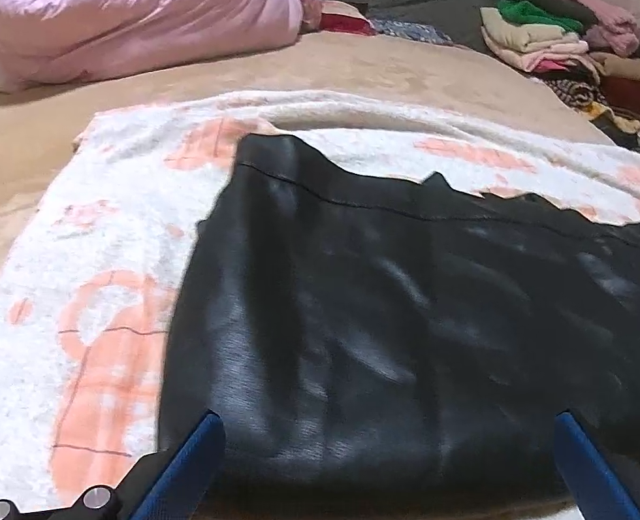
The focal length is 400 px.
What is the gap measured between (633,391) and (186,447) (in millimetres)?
235

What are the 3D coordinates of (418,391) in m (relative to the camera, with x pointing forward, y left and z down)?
(0.171, -0.044, 0.059)

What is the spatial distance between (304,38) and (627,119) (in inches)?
56.18

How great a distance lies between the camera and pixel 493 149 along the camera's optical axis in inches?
21.13

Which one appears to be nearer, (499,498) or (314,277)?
(499,498)

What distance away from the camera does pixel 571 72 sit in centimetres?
131.1

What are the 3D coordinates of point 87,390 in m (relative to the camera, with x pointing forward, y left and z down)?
(0.192, 0.135, 0.068)

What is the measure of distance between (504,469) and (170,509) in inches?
5.46

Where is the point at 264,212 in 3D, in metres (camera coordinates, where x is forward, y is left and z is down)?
(0.231, 0.032, -0.027)

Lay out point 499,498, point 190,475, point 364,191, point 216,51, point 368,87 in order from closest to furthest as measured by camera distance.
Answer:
point 190,475 → point 499,498 → point 364,191 → point 368,87 → point 216,51

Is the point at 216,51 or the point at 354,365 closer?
the point at 354,365

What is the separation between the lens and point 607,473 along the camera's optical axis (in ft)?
0.21

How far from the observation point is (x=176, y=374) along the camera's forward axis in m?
0.17

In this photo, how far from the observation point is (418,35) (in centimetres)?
158.4

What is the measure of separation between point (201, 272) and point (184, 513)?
0.14 m

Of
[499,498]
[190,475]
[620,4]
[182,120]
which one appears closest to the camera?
[190,475]

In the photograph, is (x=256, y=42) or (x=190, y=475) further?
(x=256, y=42)

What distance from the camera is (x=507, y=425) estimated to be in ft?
0.51

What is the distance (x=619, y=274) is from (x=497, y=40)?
5.667 feet

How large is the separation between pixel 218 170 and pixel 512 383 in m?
0.33

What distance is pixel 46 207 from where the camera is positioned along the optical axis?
0.34 m

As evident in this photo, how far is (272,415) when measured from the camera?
0.15m

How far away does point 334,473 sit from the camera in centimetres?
14.0
